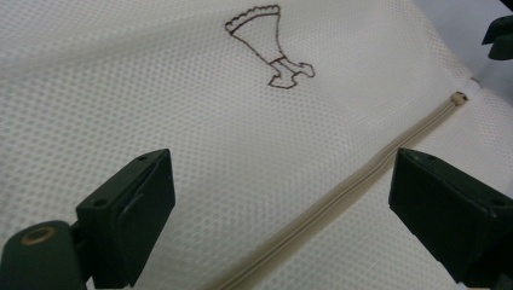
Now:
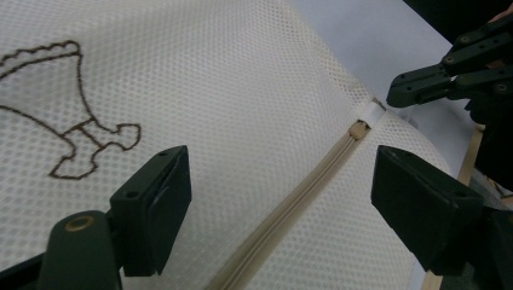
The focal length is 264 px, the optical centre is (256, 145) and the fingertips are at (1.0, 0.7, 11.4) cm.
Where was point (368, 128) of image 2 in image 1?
[465, 99]
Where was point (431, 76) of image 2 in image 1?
out of view
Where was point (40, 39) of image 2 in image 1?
[264, 1]
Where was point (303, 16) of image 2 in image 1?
[417, 4]
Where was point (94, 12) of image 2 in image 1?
out of view
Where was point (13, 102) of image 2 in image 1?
[247, 39]
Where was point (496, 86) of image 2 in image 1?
out of view
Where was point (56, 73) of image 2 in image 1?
[268, 24]
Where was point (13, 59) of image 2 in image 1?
[252, 12]
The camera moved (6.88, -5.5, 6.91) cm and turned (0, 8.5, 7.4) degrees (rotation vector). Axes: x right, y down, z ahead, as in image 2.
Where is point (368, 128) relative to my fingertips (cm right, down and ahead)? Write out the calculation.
In image 1: (465, 99)
Lens distortion: small
Corrected for the turn = (465, 99) rotated by (0, -8.5, -7.4) degrees = (401, 82)
Shift in y = 82 - 128 = -46 px
Pixels from centre = 82 - 145 = -63 px
Depth = (focal length * move down - pixels from centre * move ahead) / shift = (264 * (-5.5) - (-63) * 6.91) / (-46) = (-1452 - (-435.33)) / (-46) = -1016.67 / (-46) = 22.1 cm
Right of the camera = (x - centre x) * depth / focal length = (368 - 256) * 22.1 / 264 = 9.4 cm
Down from the camera = (y - centre y) * depth / focal length = (128 - 145) * 22.1 / 264 = -1.4 cm
From the fingertips = (right, down, depth) - fingertips = (9.4, -1.4, 22.1) - (1.0, 0.7, 11.4) = (8.4, -2.1, 10.7) cm
Between the fingers? no
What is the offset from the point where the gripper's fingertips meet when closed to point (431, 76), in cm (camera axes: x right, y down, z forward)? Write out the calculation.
In image 1: out of view, so can't triangulate
Depth by eye: about 19.2 cm
Right of the camera: about 12.9 cm
Down from the camera: about -5.1 cm
From the fingertips = (right, down, depth) - fingertips = (12.9, -5.1, 19.2) - (1.0, 0.7, 11.4) = (11.9, -5.8, 7.8) cm
Between the fingers? no
